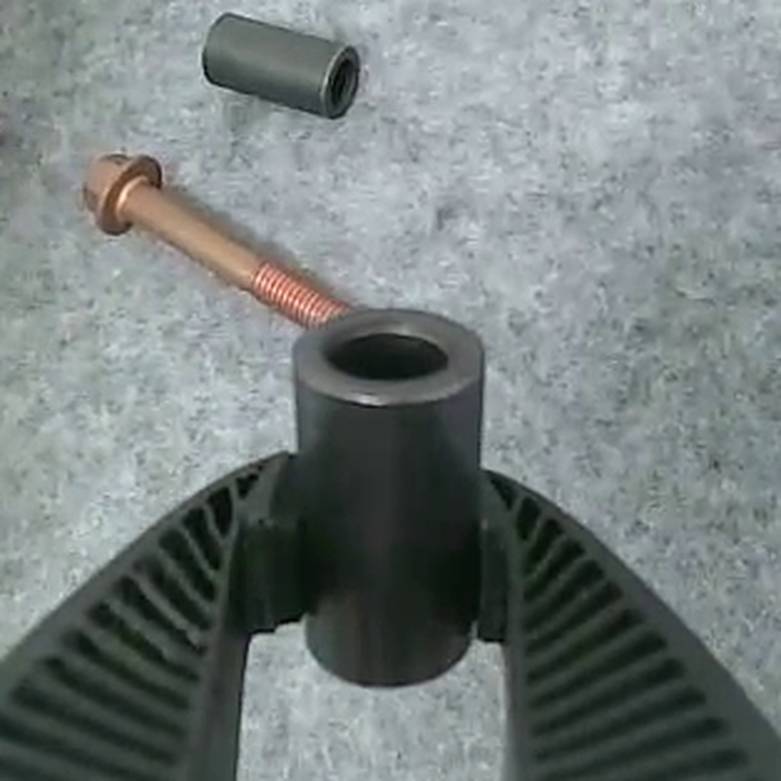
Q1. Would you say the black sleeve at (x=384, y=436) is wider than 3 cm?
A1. no

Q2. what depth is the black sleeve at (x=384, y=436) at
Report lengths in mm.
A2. 112

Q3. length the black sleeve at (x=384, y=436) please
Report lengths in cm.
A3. 4

